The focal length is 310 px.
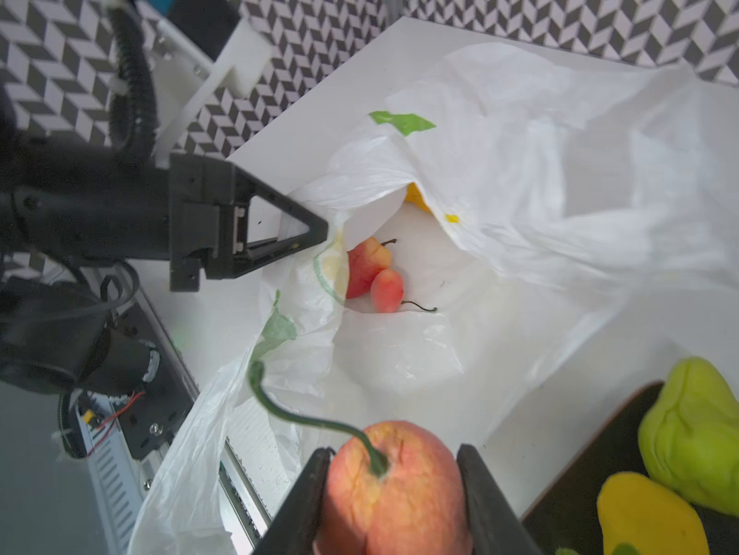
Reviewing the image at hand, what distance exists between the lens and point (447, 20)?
0.632 m

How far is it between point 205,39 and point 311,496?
19.3 centimetres

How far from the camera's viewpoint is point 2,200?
0.146 metres

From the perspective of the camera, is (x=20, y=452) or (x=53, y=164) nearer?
(x=53, y=164)

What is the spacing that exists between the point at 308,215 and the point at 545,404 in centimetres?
24.5

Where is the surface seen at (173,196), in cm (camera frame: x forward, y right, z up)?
(15.7, -10.0, 3.9)

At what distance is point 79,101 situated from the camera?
438mm

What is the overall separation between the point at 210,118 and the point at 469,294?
1.734 feet

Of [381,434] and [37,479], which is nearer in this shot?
[381,434]

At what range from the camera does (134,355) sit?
0.333m

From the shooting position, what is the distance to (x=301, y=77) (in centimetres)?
64.2

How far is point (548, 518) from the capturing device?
0.760 ft

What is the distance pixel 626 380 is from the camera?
267 millimetres

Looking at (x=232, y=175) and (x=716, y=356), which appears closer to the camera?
(x=232, y=175)

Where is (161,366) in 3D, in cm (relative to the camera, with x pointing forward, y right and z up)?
(35.3, -24.2, -9.7)

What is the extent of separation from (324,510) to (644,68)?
2.151 feet

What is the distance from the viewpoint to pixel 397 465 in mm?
70

